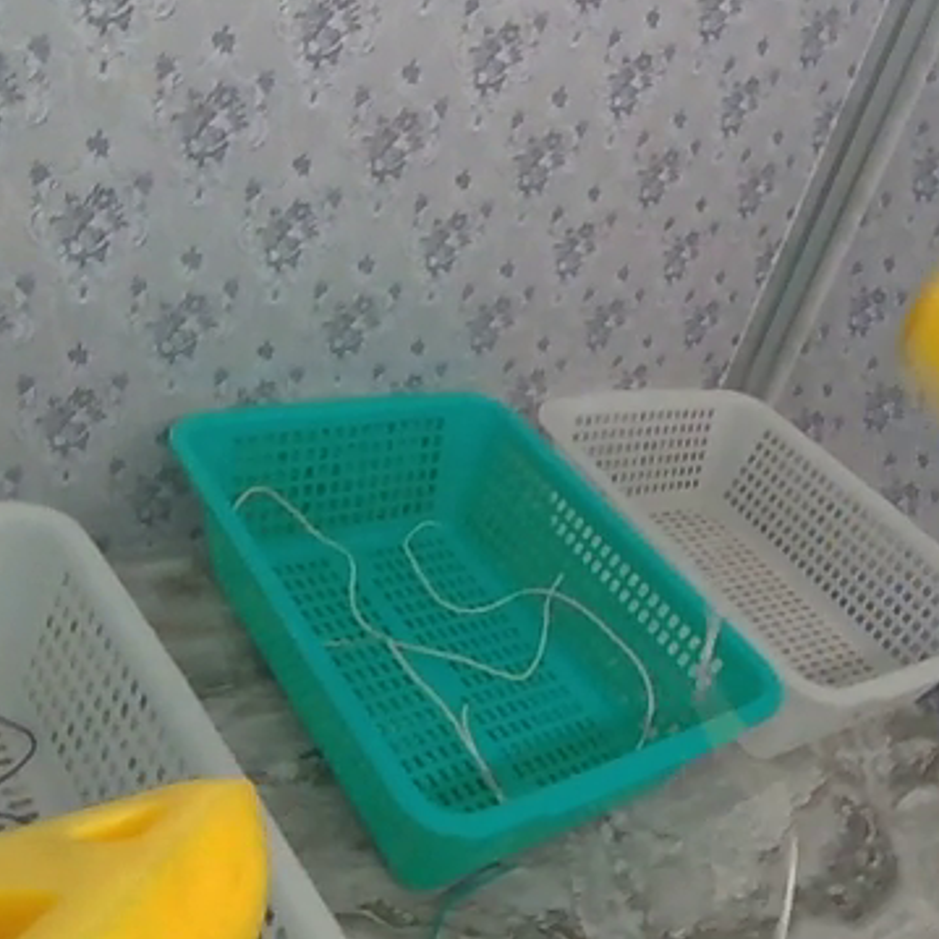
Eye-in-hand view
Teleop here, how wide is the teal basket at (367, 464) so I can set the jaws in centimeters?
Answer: Width-wise, the teal basket at (367, 464) comes in at 24.9 centimetres.
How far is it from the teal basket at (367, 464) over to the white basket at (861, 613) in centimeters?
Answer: The Euclidean distance from the teal basket at (367, 464) to the white basket at (861, 613) measures 42.7 centimetres.
